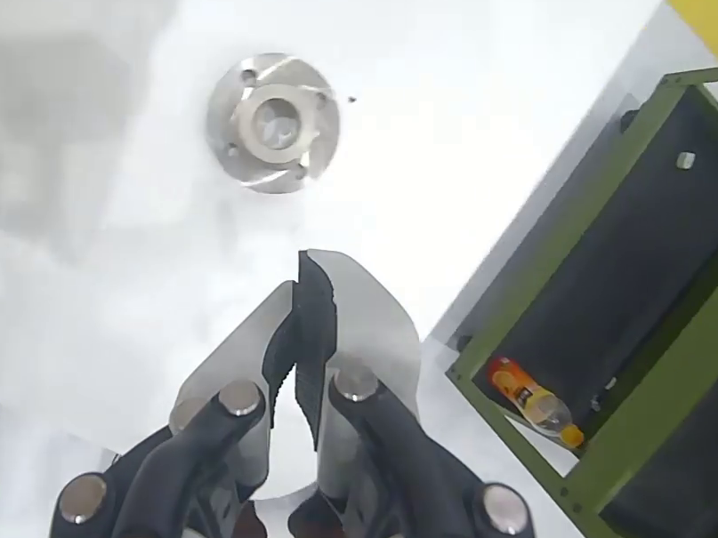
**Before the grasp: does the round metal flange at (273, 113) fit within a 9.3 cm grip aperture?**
Yep.

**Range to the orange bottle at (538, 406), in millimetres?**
It's 731 mm away.

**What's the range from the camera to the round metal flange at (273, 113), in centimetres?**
16.7 cm.

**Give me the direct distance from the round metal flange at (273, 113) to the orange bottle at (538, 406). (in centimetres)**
About 75.9 cm.

